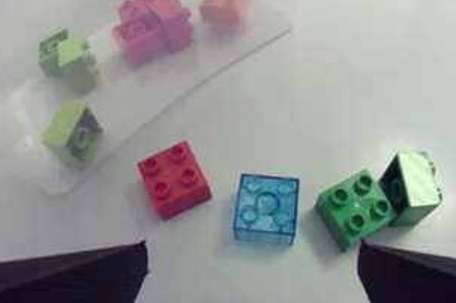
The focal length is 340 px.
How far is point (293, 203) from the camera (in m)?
0.172
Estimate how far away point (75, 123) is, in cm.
16.9
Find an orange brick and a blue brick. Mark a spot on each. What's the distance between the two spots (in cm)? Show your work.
Orange brick: pixel (224, 6), depth ~ 19.0 cm
Blue brick: pixel (267, 198), depth ~ 17.4 cm
Gap across the image ~ 11.6 cm
Depth gap = 19.0 - 17.4 = 1.6 cm
Straight-line distance = sqrt(gap across the image**2 + depth gap**2) = sqrt(11.6**2 + 1.6**2) = 11.7 cm
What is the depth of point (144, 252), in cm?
10.3
